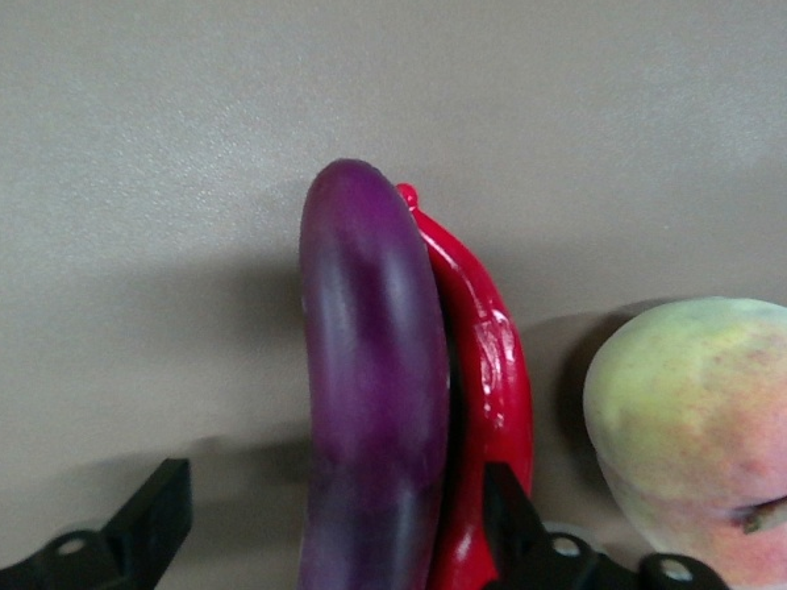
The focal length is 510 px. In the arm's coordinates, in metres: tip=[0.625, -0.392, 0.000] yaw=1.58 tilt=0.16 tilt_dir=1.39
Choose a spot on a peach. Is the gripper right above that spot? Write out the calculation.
Peach: at (686, 395)
Going straight down, the gripper lands at: (337, 472)
Offset right in the image ≈ 0.089 m
Offset up in the image ≈ 0.033 m
Image right, in the arm's axes = (cos(yaw), sin(yaw)) = (cos(1.58), sin(1.58)) = (-0.009, 1.000)
Image up, in the arm's axes = (-sin(yaw), cos(yaw)) = (-1.000, -0.009)
Move = offset right × image right + offset up × image up = 0.089 × (-0.009, 1.000) + 0.033 × (-1.000, -0.009) = (-0.034, 0.089) m
Goal = tip + move = (0.625, -0.392) + (-0.034, 0.089) = (0.591, -0.303) m
Distance to move = √((-0.034)² + 0.089²) = 0.095 m
Lined up (within 0.02 m)? 0.095 ≥ 0.02, so no
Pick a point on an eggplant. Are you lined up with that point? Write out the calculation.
Eggplant: at (370, 299)
Going straight down, the gripper lands at: (337, 472)
Offset right in the image ≈ 0.006 m
Offset up in the image ≈ 0.062 m
Image right, in the arm's axes = (cos(yaw), sin(yaw)) = (cos(1.58), sin(1.58)) = (-0.009, 1.000)
Image up, in the arm's axes = (-sin(yaw), cos(yaw)) = (-1.000, -0.009)
Move = offset right × image right + offset up × image up = 0.006 × (-0.009, 1.000) + 0.062 × (-1.000, -0.009) = (-0.062, 0.005) m
Goal = tip + move = (0.625, -0.392) + (-0.062, 0.005) = (0.563, -0.387) m
Distance to move = √((-0.062)² + 0.005²) = 0.062 m
Lined up (within 0.02 m)? 0.062 ≥ 0.02, so no
